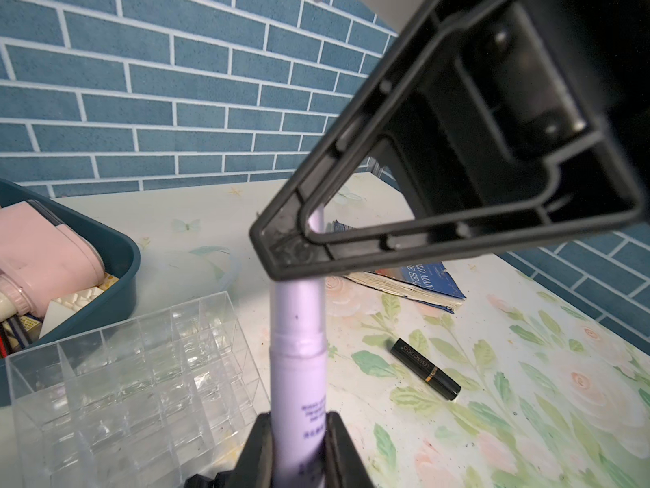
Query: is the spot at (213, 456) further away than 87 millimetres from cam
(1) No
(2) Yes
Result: 2
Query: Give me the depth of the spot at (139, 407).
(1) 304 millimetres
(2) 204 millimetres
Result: 2
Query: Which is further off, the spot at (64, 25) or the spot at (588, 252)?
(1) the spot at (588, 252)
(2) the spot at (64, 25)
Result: 1
